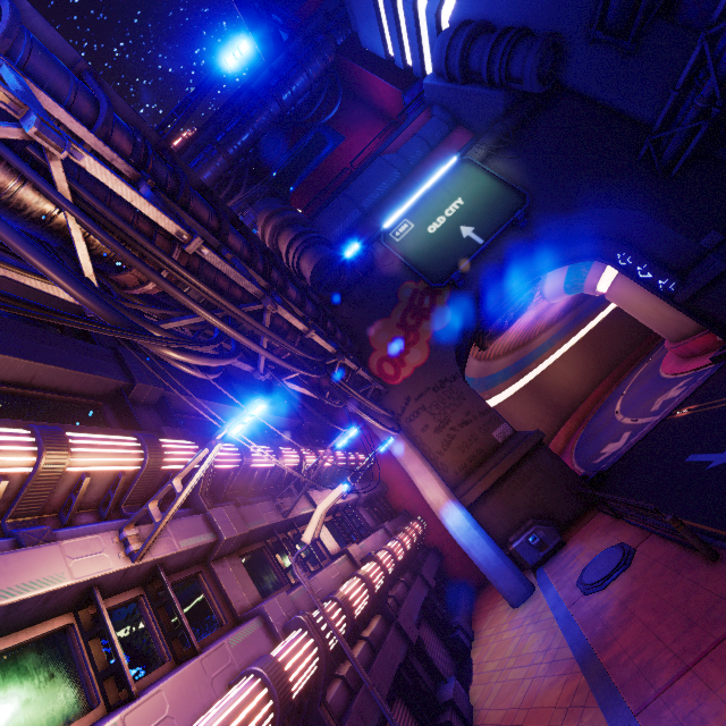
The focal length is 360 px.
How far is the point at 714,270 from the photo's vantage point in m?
18.0

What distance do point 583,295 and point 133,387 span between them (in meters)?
60.9

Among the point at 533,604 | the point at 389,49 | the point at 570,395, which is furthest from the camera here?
the point at 570,395

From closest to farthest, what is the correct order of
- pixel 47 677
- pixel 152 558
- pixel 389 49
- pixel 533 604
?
pixel 47 677
pixel 152 558
pixel 533 604
pixel 389 49

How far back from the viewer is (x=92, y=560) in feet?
17.5

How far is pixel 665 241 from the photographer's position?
19.9 m

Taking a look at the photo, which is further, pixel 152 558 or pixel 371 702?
pixel 371 702

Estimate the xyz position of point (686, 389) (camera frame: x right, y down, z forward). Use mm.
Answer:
(19182, 1579, 21500)

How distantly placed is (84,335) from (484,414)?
17.5 metres

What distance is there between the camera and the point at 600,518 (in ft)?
48.2

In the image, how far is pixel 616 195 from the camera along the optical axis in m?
20.4

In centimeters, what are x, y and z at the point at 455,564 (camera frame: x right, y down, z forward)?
(507, 1105, 1992)

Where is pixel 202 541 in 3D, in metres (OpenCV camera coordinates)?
(-3.23, 3.59, 7.30)

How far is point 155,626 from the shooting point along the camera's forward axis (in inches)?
234

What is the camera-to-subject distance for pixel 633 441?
2067 cm

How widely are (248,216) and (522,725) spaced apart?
146 feet

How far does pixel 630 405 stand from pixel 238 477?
109 feet

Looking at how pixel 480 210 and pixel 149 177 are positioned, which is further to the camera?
pixel 480 210

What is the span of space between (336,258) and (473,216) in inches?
350

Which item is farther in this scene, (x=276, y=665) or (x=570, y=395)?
(x=570, y=395)

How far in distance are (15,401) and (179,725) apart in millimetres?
6538

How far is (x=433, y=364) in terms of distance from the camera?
21.0m

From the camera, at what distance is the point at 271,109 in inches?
1512
